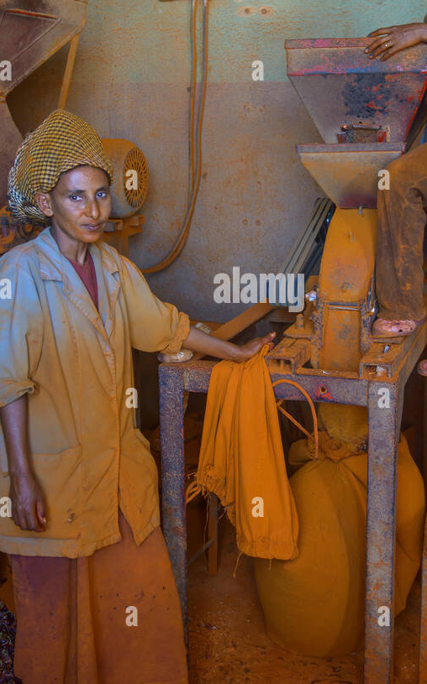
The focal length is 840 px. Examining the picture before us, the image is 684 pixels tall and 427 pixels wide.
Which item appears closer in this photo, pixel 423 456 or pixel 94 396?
pixel 94 396

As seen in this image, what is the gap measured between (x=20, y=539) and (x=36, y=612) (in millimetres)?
269

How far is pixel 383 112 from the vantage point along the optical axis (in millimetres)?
3038

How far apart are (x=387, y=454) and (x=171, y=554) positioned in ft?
3.01

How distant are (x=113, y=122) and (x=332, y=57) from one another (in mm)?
1773

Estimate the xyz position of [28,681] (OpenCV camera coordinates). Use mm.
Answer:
(-588, 1083, 2738)

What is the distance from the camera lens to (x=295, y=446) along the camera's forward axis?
346 cm

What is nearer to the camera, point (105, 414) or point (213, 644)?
point (105, 414)

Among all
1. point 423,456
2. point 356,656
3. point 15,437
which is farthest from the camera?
point 423,456

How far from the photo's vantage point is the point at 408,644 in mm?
3274

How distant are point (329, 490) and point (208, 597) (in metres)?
0.93

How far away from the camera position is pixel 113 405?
2757 millimetres

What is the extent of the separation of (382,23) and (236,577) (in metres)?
2.64

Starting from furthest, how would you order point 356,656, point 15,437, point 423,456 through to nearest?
1. point 423,456
2. point 356,656
3. point 15,437

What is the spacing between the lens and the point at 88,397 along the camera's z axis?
2.70 meters

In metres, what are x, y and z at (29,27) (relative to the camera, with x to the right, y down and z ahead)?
(-0.77, -1.33, 3.58)

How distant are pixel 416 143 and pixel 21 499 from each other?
2.12m

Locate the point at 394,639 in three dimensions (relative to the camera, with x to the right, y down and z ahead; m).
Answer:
(0.71, 1.17, 3.29)

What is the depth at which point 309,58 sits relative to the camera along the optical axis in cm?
296

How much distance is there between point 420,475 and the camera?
3.45m

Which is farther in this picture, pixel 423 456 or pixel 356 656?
pixel 423 456

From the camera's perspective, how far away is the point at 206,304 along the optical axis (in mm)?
4475

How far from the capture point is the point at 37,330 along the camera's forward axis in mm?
2579
